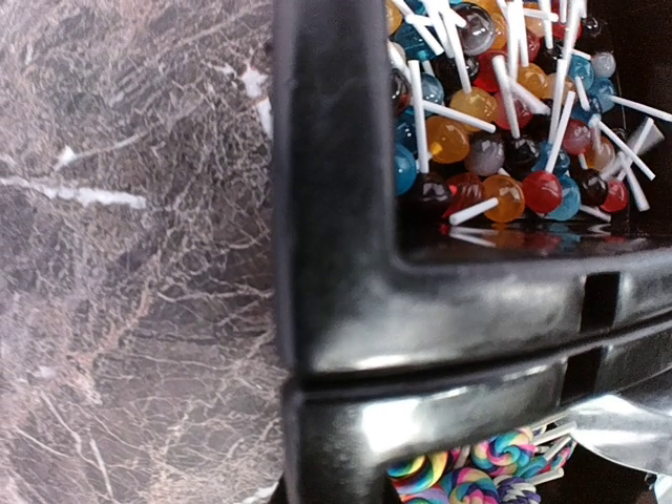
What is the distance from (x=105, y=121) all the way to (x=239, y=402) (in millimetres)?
122

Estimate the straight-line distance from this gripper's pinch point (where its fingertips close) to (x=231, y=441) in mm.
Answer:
69

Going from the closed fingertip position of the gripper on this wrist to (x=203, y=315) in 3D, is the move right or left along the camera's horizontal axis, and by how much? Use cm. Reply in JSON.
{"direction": "left", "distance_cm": 4.8}

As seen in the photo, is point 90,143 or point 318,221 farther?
point 90,143

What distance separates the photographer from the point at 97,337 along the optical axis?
126 mm

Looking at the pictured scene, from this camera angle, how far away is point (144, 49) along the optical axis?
0.107 meters

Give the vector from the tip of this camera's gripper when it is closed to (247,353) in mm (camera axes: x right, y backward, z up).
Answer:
(-33, -38, 16)

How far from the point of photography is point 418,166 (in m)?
0.105

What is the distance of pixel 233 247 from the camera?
0.403ft

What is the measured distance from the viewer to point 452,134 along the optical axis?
0.103 meters

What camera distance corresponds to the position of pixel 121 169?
0.376 feet

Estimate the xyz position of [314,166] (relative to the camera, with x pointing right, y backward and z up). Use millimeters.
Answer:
(-1, -36, 9)

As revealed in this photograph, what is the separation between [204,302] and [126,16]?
11.7cm

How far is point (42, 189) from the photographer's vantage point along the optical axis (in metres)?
0.113

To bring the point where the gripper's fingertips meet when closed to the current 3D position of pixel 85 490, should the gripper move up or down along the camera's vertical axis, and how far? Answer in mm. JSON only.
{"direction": "down", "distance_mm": 81}

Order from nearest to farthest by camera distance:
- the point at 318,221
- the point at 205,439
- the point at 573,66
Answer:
the point at 318,221
the point at 573,66
the point at 205,439

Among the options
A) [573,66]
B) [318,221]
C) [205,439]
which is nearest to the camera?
[318,221]

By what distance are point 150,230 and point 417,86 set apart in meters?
0.102

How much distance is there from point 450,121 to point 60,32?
158mm

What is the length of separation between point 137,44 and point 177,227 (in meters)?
0.072

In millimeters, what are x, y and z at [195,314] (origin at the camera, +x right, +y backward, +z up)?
(-49, -127, -22)

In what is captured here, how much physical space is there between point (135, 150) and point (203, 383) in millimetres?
93

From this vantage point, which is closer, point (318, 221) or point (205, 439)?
point (318, 221)

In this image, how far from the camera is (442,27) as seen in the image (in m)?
0.099

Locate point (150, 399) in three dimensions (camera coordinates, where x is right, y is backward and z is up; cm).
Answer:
(-7.5, -13.2, -6.2)

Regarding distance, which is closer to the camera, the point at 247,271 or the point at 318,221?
the point at 318,221

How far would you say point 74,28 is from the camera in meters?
0.101
